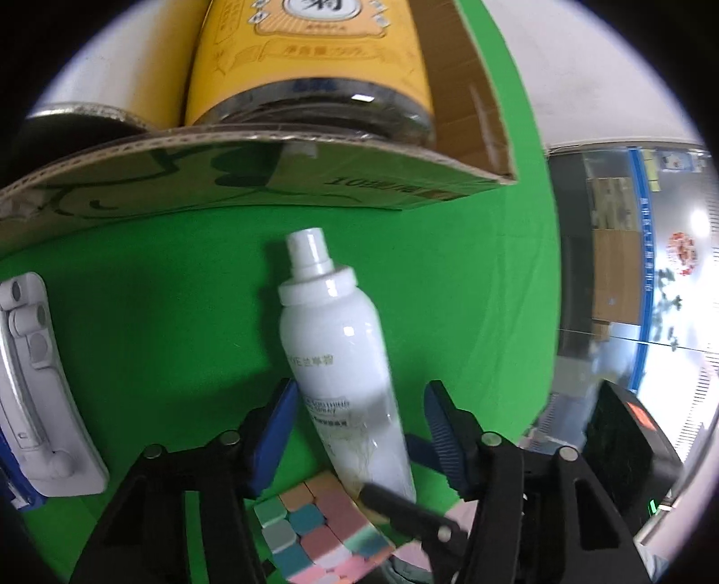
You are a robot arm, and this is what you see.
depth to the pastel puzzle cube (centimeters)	11
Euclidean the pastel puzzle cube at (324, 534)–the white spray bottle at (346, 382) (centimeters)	9
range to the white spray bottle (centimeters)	11
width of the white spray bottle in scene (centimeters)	4
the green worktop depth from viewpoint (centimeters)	23
